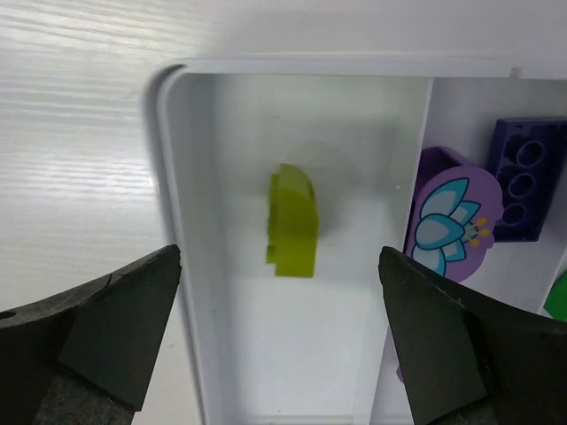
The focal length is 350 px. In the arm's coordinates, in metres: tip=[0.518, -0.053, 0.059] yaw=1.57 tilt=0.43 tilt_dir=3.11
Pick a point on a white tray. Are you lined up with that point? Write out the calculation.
White tray: at (168, 177)
Going straight down, the gripper lands at: (278, 240)
Offset right in the picture ≈ -0.059 m
Offset up in the picture ≈ 0.018 m
Picture right, in the arm's axes = (cos(yaw), sin(yaw)) = (cos(1.57), sin(1.57)) = (0.001, 1.000)
Picture up, in the arm's axes = (-sin(yaw), cos(yaw)) = (-1.000, 0.001)
Move = offset right * picture right + offset up * picture up = -0.059 * (0.001, 1.000) + 0.018 * (-1.000, 0.001) = (-0.018, -0.059) m
Target = tip + move = (0.518, -0.053) + (-0.018, -0.059) = (0.500, -0.112) m
Distance to move = sqrt((-0.018)^2 + (-0.059)^2) = 0.062 m
Lined up (within 0.02 m)? 0.062 >= 0.02, so no
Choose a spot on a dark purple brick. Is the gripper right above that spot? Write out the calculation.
Dark purple brick: at (527, 177)
Going straight down, the gripper lands at: (278, 240)
Offset right in the picture ≈ 0.122 m
Offset up in the picture ≈ 0.021 m
Picture right, in the arm's axes = (cos(yaw), sin(yaw)) = (cos(1.57), sin(1.57)) = (0.001, 1.000)
Picture up, in the arm's axes = (-sin(yaw), cos(yaw)) = (-1.000, 0.001)
Move = offset right * picture right + offset up * picture up = 0.122 * (0.001, 1.000) + 0.021 * (-1.000, 0.001) = (-0.021, 0.122) m
Target = tip + move = (0.518, -0.053) + (-0.021, 0.122) = (0.497, 0.069) m
Distance to move = sqrt((-0.021)^2 + 0.122^2) = 0.124 m
Lined up (within 0.02 m)? 0.124 >= 0.02, so no
